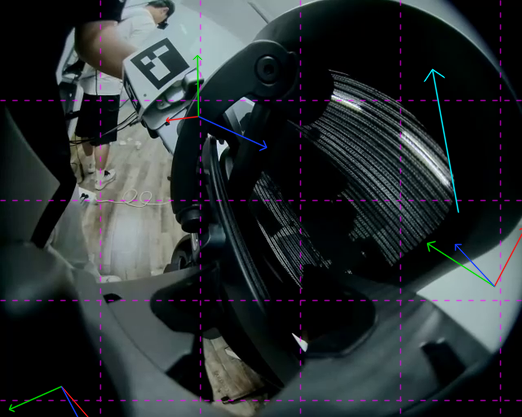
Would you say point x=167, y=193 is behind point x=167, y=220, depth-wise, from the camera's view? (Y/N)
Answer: Y
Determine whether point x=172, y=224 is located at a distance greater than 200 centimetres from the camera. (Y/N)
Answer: N
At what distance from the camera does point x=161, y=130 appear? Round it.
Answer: 12 centimetres
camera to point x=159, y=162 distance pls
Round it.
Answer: 135 centimetres
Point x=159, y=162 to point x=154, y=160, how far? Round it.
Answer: 7 centimetres
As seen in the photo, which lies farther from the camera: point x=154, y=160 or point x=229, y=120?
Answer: point x=154, y=160
